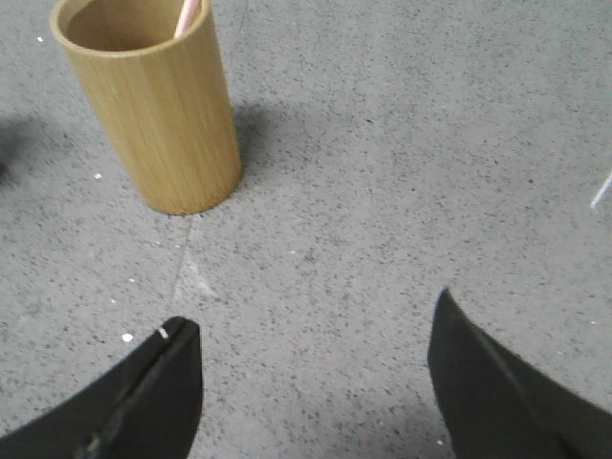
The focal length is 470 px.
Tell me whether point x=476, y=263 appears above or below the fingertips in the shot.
Point x=476, y=263 appears above the fingertips in the shot.
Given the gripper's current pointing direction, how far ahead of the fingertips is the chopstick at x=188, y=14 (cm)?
Something like 18.0 cm.
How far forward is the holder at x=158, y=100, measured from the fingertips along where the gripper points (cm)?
Looks like 15.5 cm.
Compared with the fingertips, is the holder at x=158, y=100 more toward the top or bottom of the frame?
The holder at x=158, y=100 is closer to the top edge than the fingertips.
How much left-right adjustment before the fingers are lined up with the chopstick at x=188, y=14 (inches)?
2.6 in to the left or so.
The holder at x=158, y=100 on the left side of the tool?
yes
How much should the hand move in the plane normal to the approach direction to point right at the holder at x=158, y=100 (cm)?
You'd move 8.0 cm to the left and 4.2 cm up.
